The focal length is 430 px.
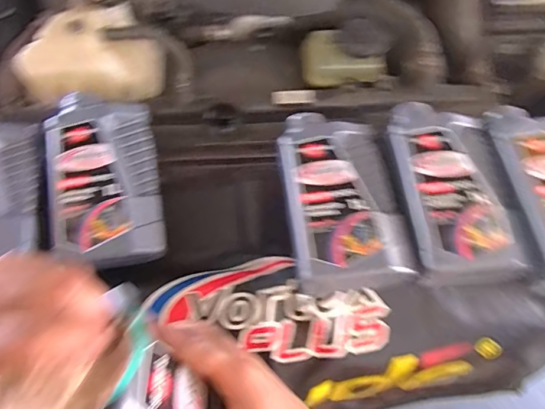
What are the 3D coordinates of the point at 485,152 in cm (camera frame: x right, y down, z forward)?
(24.8, -6.0, 51.1)

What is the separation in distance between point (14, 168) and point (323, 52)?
43.4cm

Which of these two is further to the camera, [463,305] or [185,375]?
[463,305]

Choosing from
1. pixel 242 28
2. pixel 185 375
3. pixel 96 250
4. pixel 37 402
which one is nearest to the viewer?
pixel 37 402

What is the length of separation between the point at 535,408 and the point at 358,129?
145.9 cm

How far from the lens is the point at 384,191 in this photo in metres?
0.50

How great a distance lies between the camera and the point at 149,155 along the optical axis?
51.9cm

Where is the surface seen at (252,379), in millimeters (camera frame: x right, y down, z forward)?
(-15, 125, 306)

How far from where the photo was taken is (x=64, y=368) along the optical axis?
220 mm

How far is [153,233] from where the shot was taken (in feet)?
1.57

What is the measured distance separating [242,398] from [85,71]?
0.48 meters

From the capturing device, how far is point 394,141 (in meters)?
0.51

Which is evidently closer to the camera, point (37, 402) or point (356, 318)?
point (37, 402)

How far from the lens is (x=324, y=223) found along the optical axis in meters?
0.46

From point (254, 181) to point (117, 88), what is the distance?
0.792ft

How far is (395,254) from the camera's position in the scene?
0.45m

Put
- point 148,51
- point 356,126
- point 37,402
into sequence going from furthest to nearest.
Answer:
point 148,51 > point 356,126 > point 37,402

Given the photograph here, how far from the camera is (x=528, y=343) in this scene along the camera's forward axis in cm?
53.4

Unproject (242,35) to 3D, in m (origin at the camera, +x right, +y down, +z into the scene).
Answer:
(-0.049, -0.276, 0.695)

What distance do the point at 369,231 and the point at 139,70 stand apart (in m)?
0.39

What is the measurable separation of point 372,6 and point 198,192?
1.205ft

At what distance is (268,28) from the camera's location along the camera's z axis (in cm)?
67.3

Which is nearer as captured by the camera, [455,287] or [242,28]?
[455,287]
